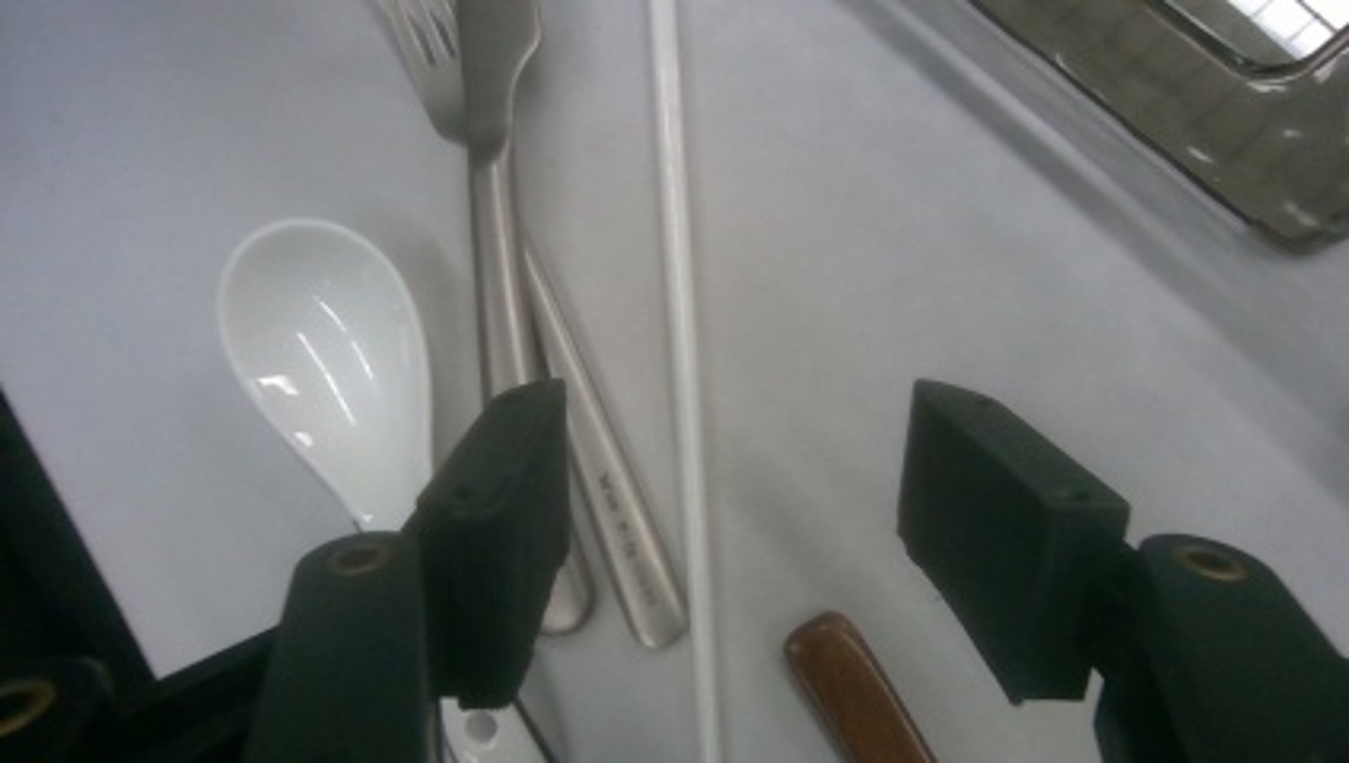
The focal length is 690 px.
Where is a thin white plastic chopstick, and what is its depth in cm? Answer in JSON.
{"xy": [676, 230], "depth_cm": 17.0}
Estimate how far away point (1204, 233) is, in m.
0.160
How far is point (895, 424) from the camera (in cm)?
15.6
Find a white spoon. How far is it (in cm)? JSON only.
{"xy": [316, 309], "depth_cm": 15.5}
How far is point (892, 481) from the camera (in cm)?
15.3
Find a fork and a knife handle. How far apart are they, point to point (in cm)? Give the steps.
Fork: at (453, 42), depth ~ 18.5 cm
Knife handle: at (841, 675), depth ~ 14.0 cm
Difference in the image plane ~ 17.7 cm
Depth difference = 18.5 - 14.0 = 4.5 cm
Straight-line distance = sqrt(difference in the image plane**2 + depth difference**2) = sqrt(17.7**2 + 4.5**2) = 18.3 cm
